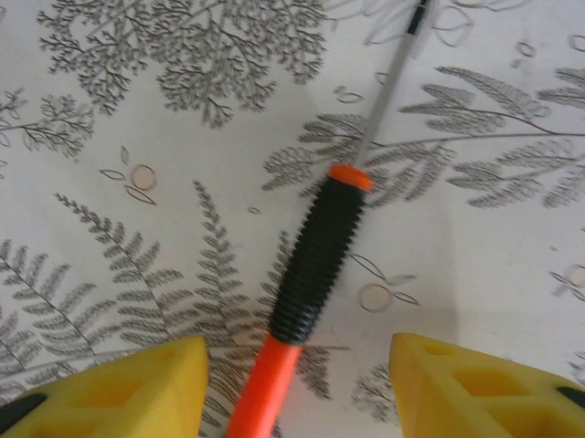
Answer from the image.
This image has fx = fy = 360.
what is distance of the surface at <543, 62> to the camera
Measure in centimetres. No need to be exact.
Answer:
9 cm from the camera.
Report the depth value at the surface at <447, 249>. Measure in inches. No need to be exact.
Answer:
Around 4 in.
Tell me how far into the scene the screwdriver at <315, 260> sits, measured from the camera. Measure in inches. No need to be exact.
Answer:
Roughly 3 in.
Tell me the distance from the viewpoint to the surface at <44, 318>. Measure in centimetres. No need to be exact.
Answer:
Close to 11 cm.
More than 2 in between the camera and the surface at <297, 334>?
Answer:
Yes.
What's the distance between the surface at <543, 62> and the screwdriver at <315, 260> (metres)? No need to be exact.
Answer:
roughly 0.07 m
